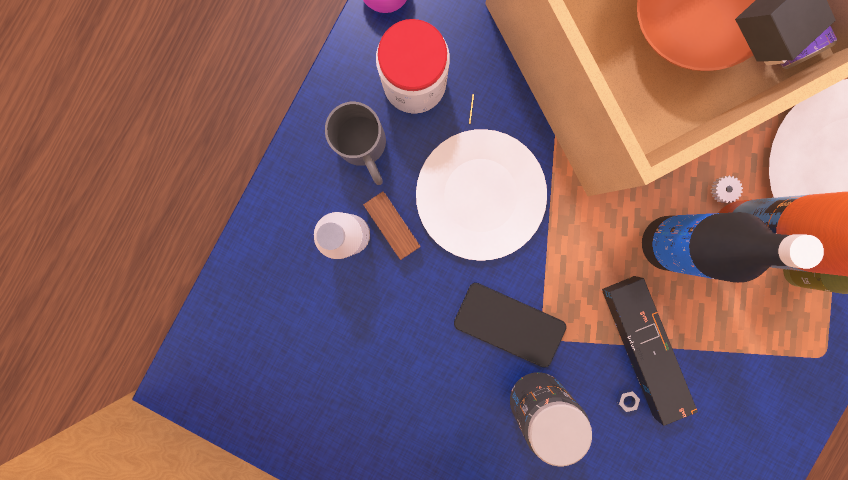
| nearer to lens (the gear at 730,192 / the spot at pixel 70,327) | The gear at 730,192 |
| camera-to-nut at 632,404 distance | 32.8 inches |
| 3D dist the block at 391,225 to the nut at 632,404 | 16.3 inches |
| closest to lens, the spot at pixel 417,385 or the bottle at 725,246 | The bottle at 725,246 |
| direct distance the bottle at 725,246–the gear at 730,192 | 9.1 inches |
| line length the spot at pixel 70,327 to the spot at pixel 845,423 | 84.3 inches |
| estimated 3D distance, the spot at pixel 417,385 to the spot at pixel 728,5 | 25.9 inches |
